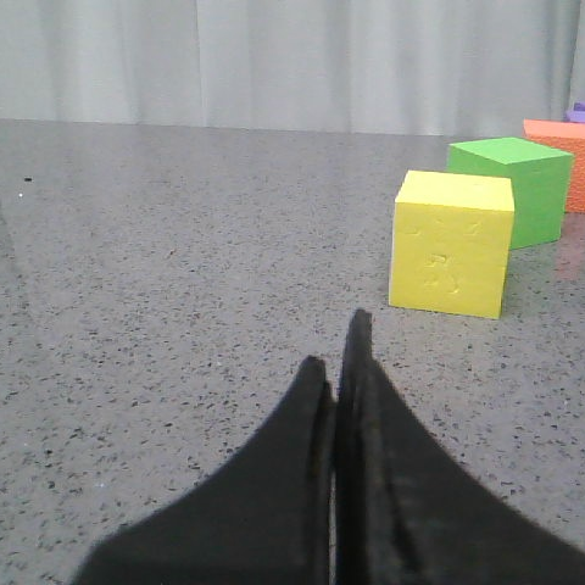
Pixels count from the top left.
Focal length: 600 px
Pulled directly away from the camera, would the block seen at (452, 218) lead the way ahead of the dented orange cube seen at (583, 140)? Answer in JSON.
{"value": "no"}

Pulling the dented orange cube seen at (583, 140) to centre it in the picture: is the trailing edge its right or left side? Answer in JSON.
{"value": "right"}

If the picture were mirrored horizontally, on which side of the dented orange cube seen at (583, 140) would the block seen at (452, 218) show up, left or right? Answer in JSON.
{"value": "right"}

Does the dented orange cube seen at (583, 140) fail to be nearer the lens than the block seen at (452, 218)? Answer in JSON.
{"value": "yes"}

